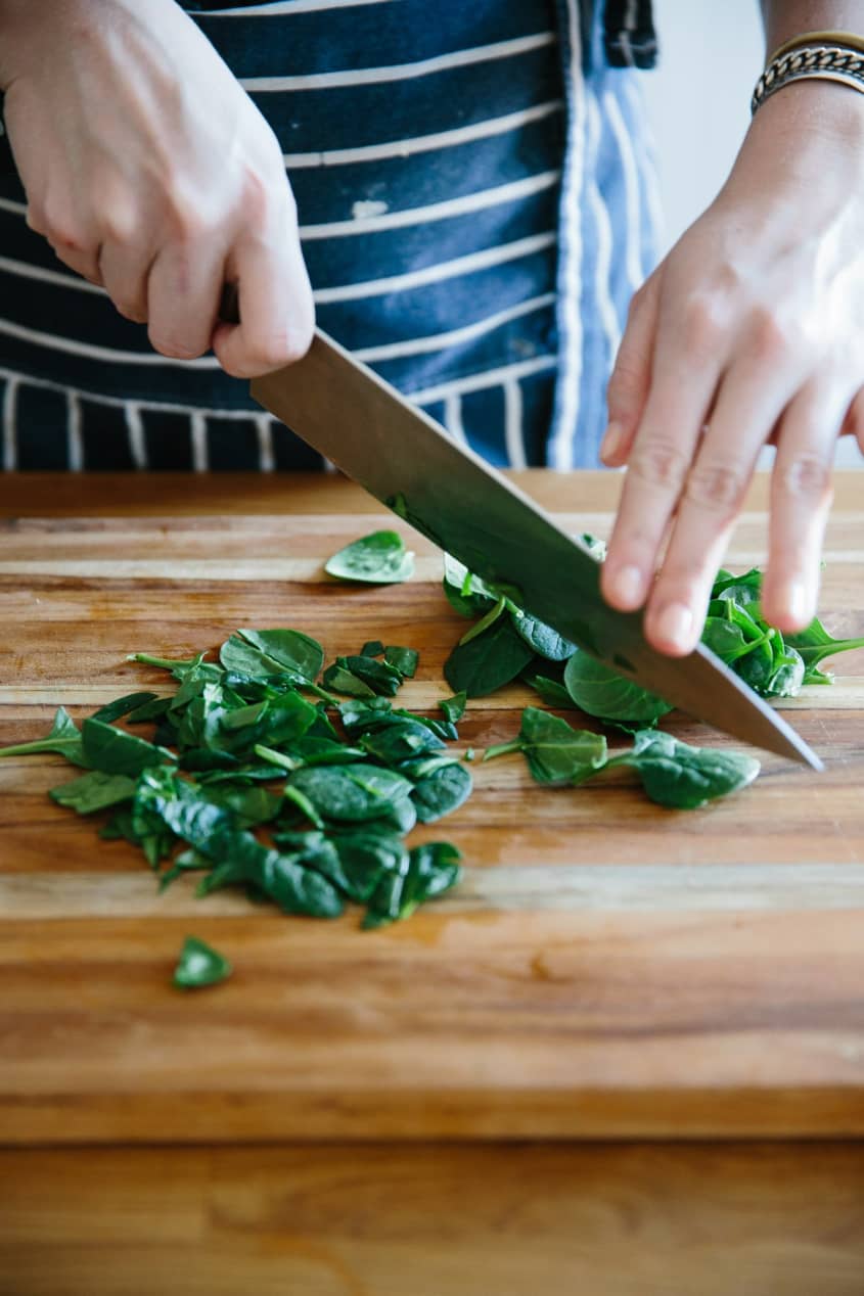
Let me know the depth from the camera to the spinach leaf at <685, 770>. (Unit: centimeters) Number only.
51.3
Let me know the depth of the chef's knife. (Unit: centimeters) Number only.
52.3
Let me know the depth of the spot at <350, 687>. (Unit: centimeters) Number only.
56.0
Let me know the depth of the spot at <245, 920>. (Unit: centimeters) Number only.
48.0
